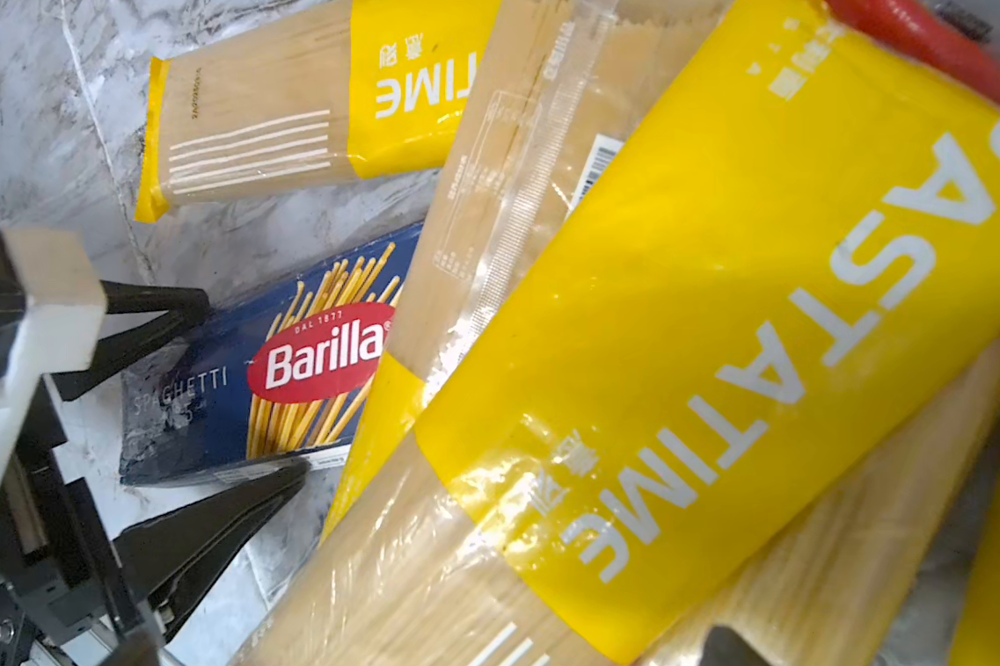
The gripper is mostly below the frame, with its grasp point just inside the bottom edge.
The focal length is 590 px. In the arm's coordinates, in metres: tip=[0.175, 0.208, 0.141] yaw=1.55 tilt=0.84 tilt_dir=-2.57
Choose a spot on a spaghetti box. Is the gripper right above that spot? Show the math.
Spaghetti box: at (259, 400)
Spot straight below the gripper: (564, 581)
Error right in the picture ≈ -0.145 m
Error up in the picture ≈ 0.052 m
Picture right, in the arm's axes = (cos(yaw), sin(yaw)) = (cos(1.55), sin(1.55)) = (0.021, 1.000)
Picture up, in the arm's axes = (-sin(yaw), cos(yaw)) = (-1.000, 0.021)
Move = error right × picture right + error up × picture up = -0.145 × (0.021, 1.000) + 0.052 × (-1.000, 0.021) = (-0.055, -0.144) m
Target = tip + move = (0.175, 0.208) + (-0.055, -0.144) = (0.120, 0.064) m
Length of the move = √((-0.055)² + (-0.144)²) = 0.154 m
Lined up (within 0.02 m)? 0.154 ≥ 0.02, so no
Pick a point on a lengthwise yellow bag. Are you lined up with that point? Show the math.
Lengthwise yellow bag: at (323, 99)
Spot straight below the gripper: (564, 581)
Error right in the picture ≈ -0.115 m
Error up in the picture ≈ 0.179 m
Picture right, in the arm's axes = (cos(yaw), sin(yaw)) = (cos(1.55), sin(1.55)) = (0.021, 1.000)
Picture up, in the arm's axes = (-sin(yaw), cos(yaw)) = (-1.000, 0.021)
Move = error right × picture right + error up × picture up = -0.115 × (0.021, 1.000) + 0.179 × (-1.000, 0.021) = (-0.181, -0.111) m
Target = tip + move = (0.175, 0.208) + (-0.181, -0.111) = (-0.006, 0.097) m
Length of the move = √((-0.181)² + (-0.111)²) = 0.212 m
Lined up (within 0.02 m)? 0.212 ≥ 0.02, so no
